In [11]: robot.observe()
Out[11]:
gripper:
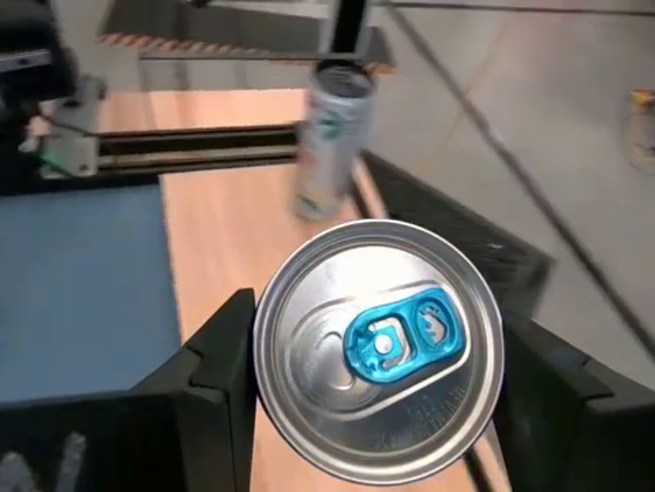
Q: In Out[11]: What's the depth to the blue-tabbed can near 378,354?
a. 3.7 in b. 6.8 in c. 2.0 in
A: a. 3.7 in
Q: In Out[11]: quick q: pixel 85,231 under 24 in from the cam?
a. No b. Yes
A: b. Yes
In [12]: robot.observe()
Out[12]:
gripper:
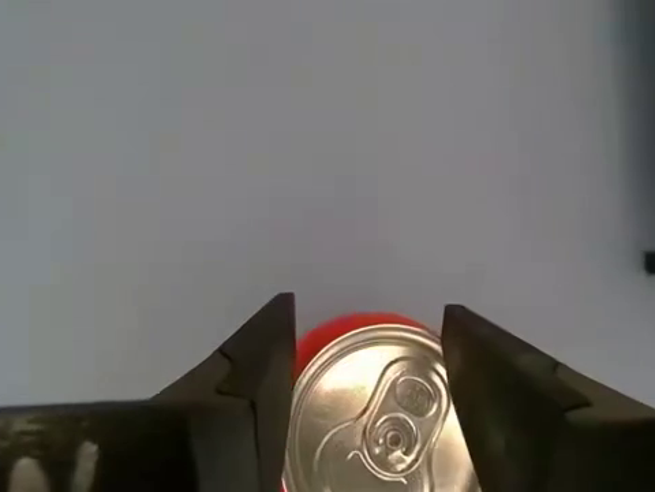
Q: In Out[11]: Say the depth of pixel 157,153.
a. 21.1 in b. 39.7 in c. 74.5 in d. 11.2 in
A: a. 21.1 in
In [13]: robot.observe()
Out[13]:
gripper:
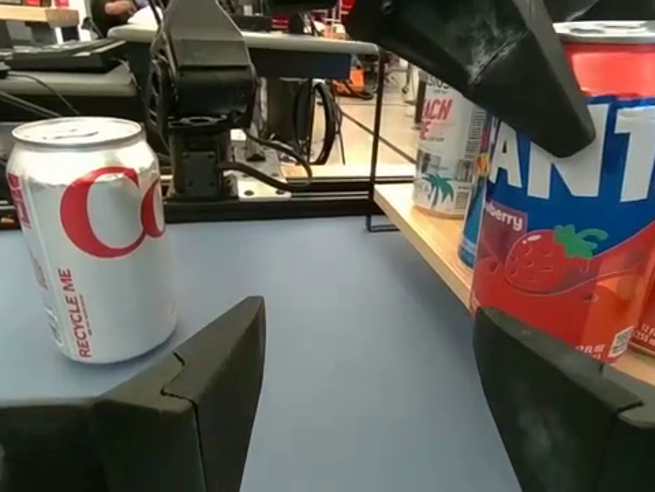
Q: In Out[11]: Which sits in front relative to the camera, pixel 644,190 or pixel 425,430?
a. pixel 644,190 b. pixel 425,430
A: b. pixel 425,430
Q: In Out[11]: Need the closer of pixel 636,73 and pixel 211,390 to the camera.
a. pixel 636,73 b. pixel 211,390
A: b. pixel 211,390
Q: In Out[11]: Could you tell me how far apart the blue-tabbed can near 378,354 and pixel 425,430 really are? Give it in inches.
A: 0.7 in
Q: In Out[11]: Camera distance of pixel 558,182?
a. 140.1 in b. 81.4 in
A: b. 81.4 in
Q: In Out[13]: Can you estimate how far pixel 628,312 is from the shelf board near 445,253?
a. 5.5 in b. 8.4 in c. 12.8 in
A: a. 5.5 in
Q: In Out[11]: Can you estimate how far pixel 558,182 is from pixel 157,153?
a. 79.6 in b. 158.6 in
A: a. 79.6 in
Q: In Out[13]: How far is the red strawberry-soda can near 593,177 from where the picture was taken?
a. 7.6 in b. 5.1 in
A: b. 5.1 in
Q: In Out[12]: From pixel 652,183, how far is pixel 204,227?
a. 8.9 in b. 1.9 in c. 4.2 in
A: a. 8.9 in
